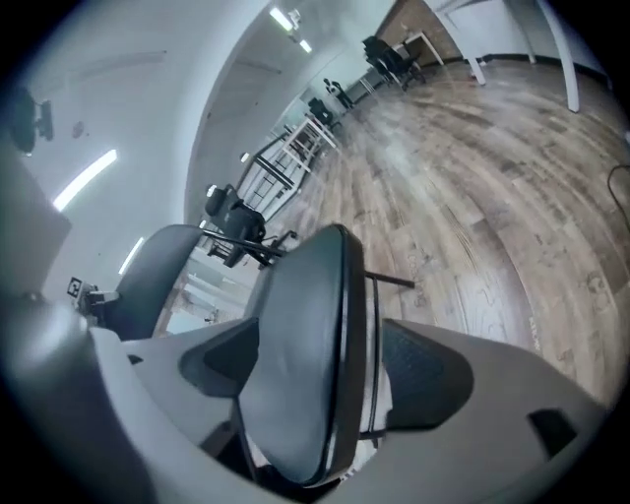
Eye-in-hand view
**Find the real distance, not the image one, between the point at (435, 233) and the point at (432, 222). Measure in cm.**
5.7 centimeters

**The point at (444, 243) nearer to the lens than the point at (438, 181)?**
Yep

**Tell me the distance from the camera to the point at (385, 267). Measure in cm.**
59.3 centimeters

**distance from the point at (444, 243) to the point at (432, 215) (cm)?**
14.9 centimeters

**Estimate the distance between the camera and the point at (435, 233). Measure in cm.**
48.3 centimeters

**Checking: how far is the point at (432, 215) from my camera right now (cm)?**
52.4 centimeters

